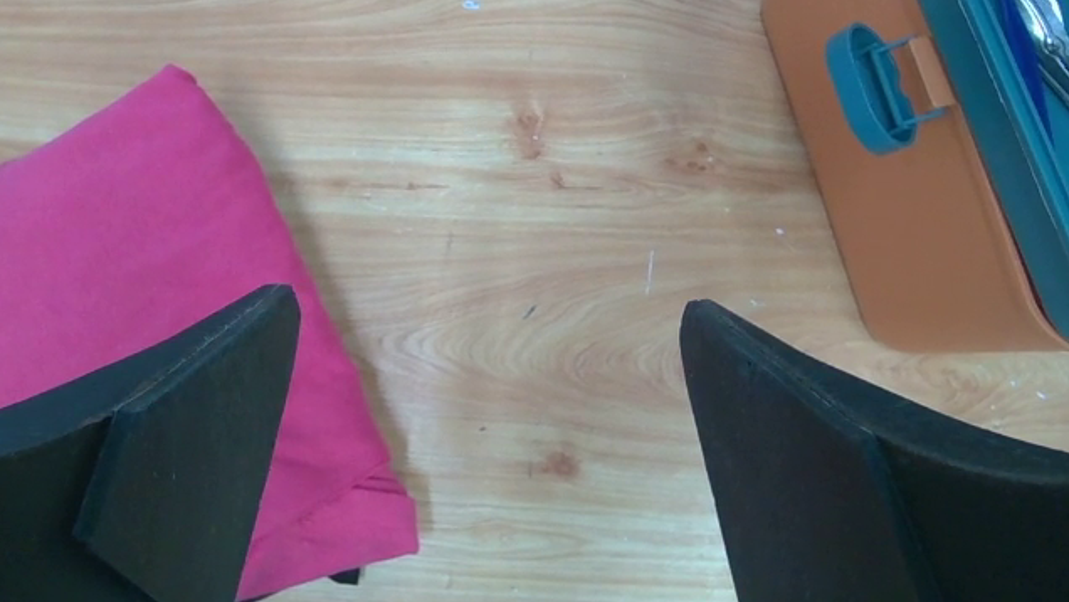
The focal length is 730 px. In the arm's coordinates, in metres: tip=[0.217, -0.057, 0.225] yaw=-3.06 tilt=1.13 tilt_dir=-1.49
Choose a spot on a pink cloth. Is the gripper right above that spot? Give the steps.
Pink cloth: at (101, 283)
Spot straight below the gripper: (496, 372)
Gap right in the image ≈ -0.172 m
Gap up in the image ≈ 0.032 m
Image right, in the arm's axes = (cos(yaw), sin(yaw)) = (cos(-3.06), sin(-3.06)) = (-0.997, -0.082)
Image up, in the arm's axes = (-sin(yaw), cos(yaw)) = (0.082, -0.997)
Move = gap right × image right + gap up × image up = -0.172 × (-0.997, -0.082) + 0.032 × (0.082, -0.997) = (0.174, -0.018) m
Target = tip + move = (0.217, -0.057) + (0.174, -0.018) = (0.391, -0.075) m
Length of the move = √(0.174² + (-0.018)²) = 0.175 m
Lined up (within 0.02 m)? 0.175 ≥ 0.02, so no
